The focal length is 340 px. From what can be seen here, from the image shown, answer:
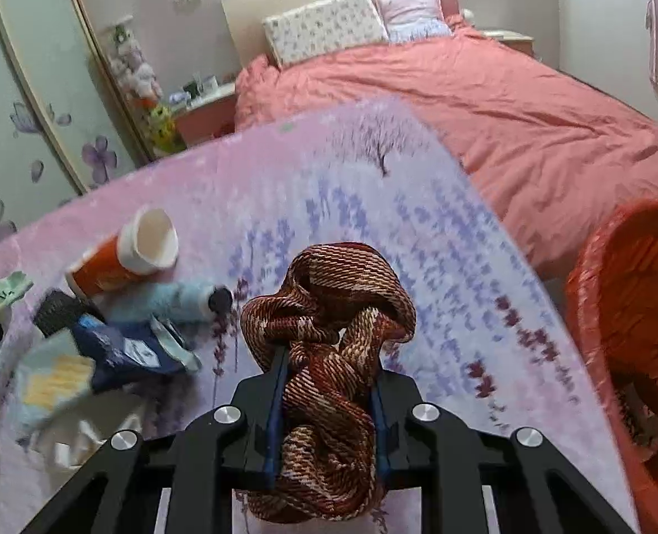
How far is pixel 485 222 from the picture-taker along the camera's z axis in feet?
0.678

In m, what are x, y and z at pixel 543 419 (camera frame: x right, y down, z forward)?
(0.093, 0.067, 0.118)

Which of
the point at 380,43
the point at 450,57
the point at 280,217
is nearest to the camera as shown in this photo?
the point at 280,217

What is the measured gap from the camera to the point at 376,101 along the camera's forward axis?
390 millimetres

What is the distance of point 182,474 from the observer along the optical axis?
5.5 centimetres

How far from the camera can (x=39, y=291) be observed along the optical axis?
0.916 ft

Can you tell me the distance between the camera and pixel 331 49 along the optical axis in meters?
1.636

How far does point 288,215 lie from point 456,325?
15.1cm

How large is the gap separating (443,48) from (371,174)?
5.525 ft

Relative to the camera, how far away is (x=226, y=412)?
7.6 centimetres

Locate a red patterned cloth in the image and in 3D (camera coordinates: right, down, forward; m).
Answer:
[328,325], at (0.000, 0.019, 0.112)

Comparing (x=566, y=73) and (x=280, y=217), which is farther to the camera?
(x=566, y=73)

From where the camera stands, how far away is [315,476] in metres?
0.078

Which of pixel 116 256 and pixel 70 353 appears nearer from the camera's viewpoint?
pixel 70 353

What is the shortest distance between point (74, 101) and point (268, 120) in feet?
4.025

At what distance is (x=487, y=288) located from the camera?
17.3 cm

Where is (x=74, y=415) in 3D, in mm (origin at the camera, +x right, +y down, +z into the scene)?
(-125, 74, 124)

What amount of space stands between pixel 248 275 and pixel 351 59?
1706 mm
